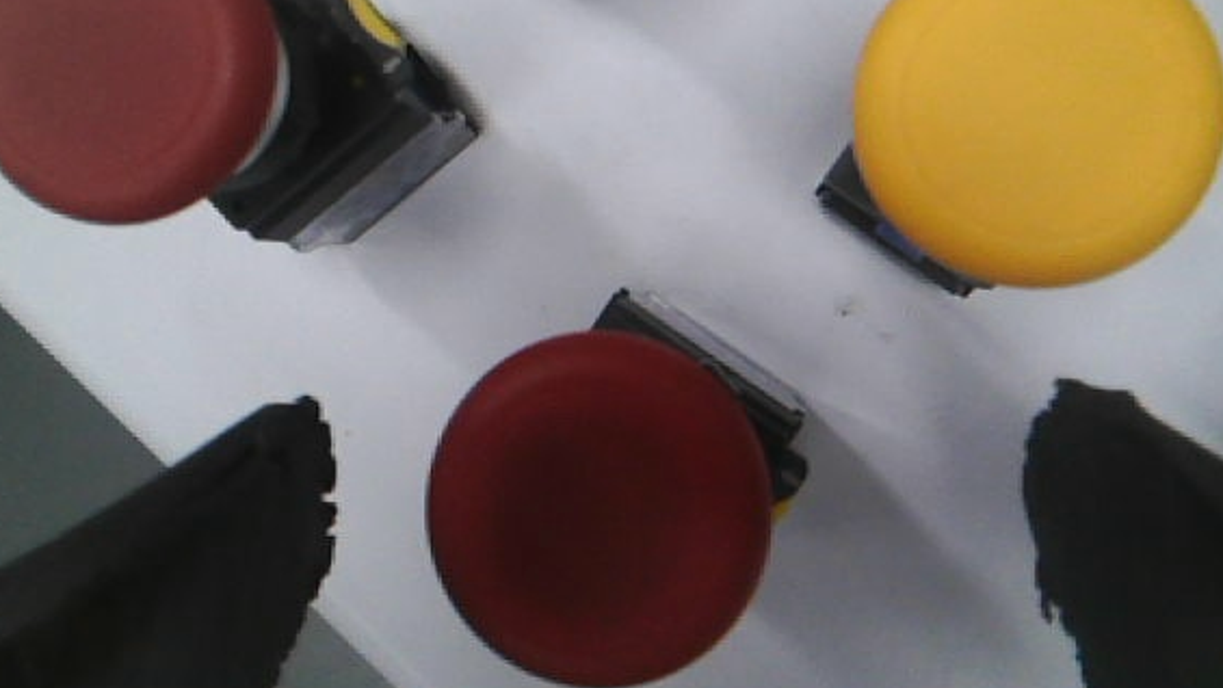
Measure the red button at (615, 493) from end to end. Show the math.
Real size ≈ 3.7 cm
Edges: (477, 632), (723, 386)
Size in the image = sqrt((723 - 477)^2 + (632 - 386)^2) = 348 px
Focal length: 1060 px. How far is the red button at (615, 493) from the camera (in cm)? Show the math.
Depth = focal length * real size / size in the image = 1060 * 3.7 / 348 = 11.3 cm
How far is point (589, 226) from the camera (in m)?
0.192
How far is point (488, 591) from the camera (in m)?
0.114
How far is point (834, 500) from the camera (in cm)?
18.4
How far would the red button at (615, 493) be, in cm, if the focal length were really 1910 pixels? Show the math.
Depth = focal length * real size / size in the image = 1910 * 3.7 / 348 = 20.3 cm
